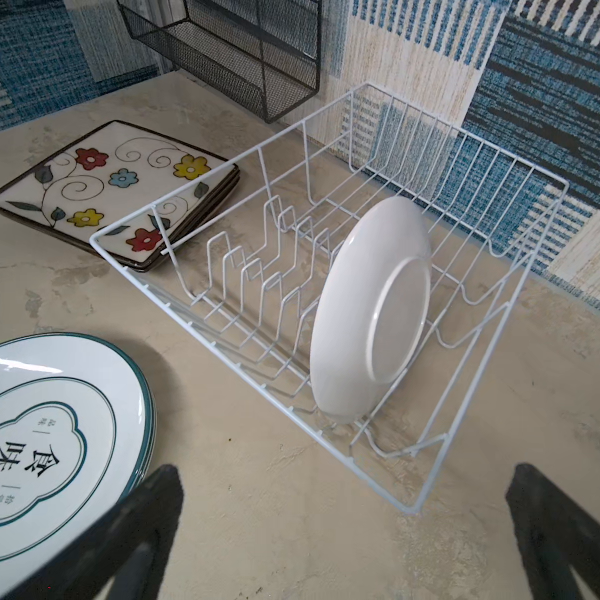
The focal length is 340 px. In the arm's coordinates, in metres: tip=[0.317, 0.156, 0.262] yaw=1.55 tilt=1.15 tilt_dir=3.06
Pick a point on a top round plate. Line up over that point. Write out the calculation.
Top round plate: at (13, 448)
Going straight down, the gripper lands at: (304, 558)
Gap right in the picture ≈ -0.260 m
Gap up in the picture ≈ 0.066 m
Picture right, in the arm's axes = (cos(yaw), sin(yaw)) = (cos(1.55), sin(1.55)) = (0.021, 1.000)
Picture up, in the arm's axes = (-sin(yaw), cos(yaw)) = (-1.000, 0.021)
Move = gap right · picture right + gap up · picture up = -0.260 · (0.021, 1.000) + 0.066 · (-1.000, 0.021) = (-0.071, -0.259) m
Target = tip + move = (0.317, 0.156) + (-0.071, -0.259) = (0.246, -0.103) m
Distance to move = √((-0.071)² + (-0.259)²) = 0.269 m
Lined up before moving (within 0.02 m)? 0.269 ≥ 0.02, so no
